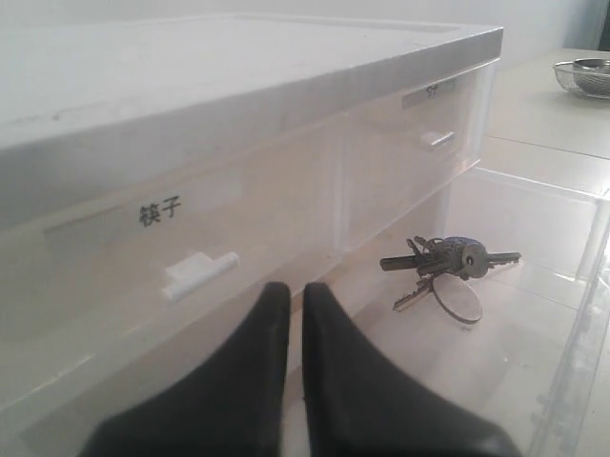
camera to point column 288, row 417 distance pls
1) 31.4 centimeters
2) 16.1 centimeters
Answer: 1) 31.4 centimeters
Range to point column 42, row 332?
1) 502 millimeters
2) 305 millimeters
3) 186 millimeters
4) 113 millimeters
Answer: 4) 113 millimeters
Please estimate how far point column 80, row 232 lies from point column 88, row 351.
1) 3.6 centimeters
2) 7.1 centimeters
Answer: 1) 3.6 centimeters
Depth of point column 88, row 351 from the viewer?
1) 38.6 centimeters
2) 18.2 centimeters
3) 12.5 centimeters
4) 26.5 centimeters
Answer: 3) 12.5 centimeters
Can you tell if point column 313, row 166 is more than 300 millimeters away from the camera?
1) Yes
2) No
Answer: 2) No
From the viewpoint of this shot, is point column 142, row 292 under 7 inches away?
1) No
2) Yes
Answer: 2) Yes
